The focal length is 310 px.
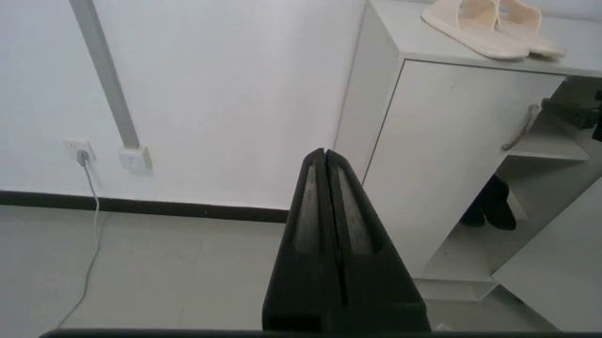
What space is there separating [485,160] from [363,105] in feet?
0.87

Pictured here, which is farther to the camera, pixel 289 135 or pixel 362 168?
pixel 289 135

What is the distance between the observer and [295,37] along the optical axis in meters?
0.72

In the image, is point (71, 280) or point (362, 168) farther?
point (71, 280)

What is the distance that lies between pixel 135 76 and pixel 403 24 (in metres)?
0.66

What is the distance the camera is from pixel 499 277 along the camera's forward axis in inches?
35.83

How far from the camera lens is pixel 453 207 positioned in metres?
0.69

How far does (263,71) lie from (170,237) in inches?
26.72

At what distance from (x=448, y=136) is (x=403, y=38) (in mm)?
195

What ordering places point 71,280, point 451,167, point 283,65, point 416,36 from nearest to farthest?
1. point 416,36
2. point 451,167
3. point 283,65
4. point 71,280

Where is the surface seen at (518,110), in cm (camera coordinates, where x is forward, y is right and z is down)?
(51.3, 38.5, -10.8)

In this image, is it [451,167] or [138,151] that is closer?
[451,167]

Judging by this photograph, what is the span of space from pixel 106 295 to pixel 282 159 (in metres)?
0.69

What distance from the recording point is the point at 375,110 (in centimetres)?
54.0

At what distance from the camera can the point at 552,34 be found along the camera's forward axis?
0.62 metres

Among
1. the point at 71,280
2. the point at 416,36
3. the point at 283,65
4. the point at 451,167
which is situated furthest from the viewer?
the point at 71,280

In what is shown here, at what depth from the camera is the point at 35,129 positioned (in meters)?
0.88

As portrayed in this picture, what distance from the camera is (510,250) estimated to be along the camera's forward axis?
0.86 meters

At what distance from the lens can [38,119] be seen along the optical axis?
855mm

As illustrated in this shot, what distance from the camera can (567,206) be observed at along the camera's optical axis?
2.300 ft

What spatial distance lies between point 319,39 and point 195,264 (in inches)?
31.63

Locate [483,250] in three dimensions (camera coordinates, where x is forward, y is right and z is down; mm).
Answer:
(970, 611, 254)

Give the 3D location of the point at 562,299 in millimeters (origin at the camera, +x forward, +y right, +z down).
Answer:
(782, 708, 337)
